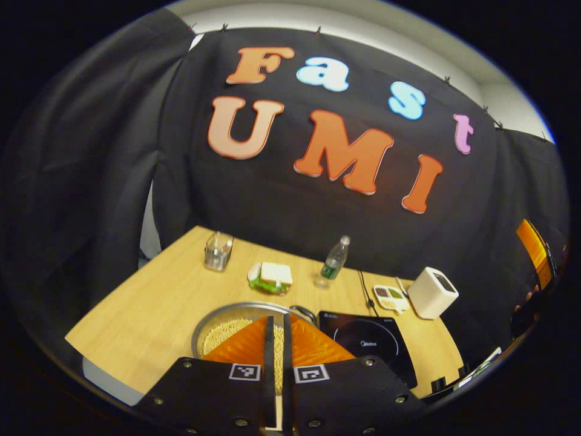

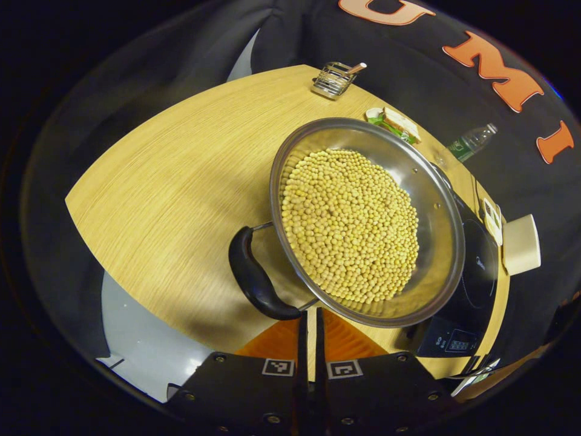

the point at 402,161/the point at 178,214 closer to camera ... The point at 178,214
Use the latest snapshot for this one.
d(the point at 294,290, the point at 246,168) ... 160mm
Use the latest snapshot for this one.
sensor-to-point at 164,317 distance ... 135mm
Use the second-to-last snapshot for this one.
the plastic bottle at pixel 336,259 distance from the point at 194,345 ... 435mm
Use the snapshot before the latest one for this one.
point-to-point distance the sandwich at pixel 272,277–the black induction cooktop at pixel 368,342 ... 326mm
